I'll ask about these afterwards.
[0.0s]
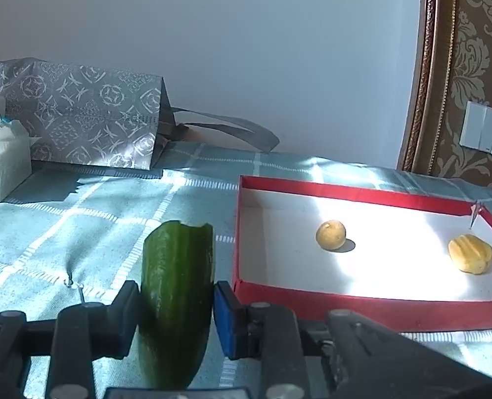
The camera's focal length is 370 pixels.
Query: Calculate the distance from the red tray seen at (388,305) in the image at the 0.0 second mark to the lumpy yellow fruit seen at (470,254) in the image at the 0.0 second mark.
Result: 6.5 inches
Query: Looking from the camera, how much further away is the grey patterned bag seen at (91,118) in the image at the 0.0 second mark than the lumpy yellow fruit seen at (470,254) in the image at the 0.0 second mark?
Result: 4.0 inches
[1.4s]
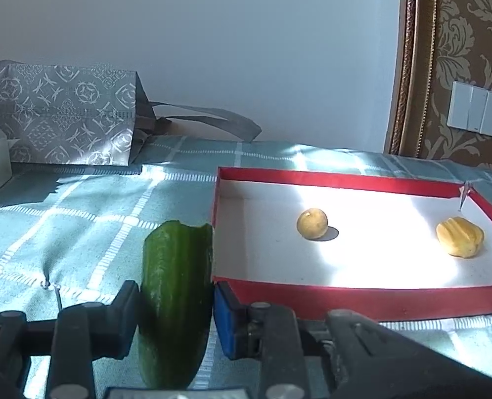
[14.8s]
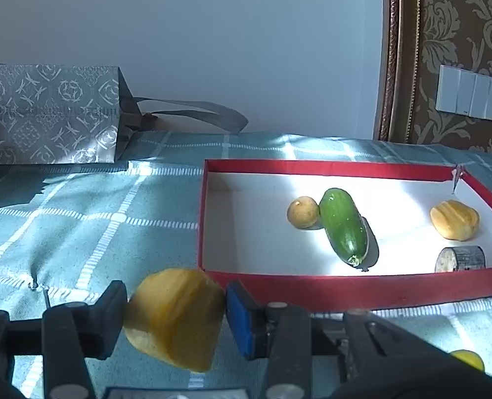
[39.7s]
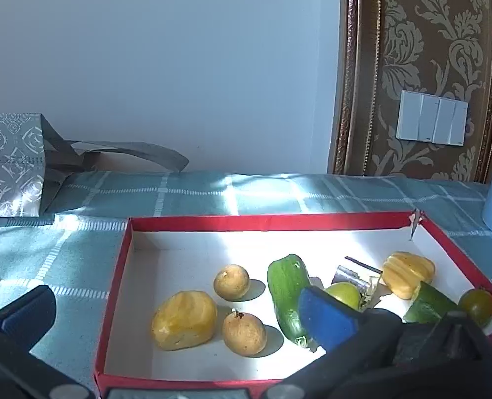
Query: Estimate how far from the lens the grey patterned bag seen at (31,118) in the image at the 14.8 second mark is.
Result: 15.4 inches
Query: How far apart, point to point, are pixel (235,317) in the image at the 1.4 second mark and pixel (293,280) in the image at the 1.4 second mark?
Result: 6.7 inches
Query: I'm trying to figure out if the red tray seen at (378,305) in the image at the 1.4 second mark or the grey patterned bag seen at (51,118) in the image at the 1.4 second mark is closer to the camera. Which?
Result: the red tray
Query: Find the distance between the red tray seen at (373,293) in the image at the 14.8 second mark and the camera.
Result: 8.9 inches
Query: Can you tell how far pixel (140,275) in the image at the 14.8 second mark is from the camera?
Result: 10.0 inches
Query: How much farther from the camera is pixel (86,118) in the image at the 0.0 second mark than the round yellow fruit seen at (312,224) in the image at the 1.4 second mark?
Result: 4.2 inches
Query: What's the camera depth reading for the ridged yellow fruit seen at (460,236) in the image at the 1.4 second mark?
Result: 12.6 inches
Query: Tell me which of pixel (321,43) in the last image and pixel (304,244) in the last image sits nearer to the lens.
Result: pixel (304,244) in the last image
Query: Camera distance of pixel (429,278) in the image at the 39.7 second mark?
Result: 11.6 inches
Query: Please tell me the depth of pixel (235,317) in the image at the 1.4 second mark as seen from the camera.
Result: 4.4 inches
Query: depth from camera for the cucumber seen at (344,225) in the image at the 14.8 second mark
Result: 11.1 inches
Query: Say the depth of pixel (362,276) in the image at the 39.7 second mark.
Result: 11.1 inches
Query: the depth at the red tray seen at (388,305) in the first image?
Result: 9.0 inches
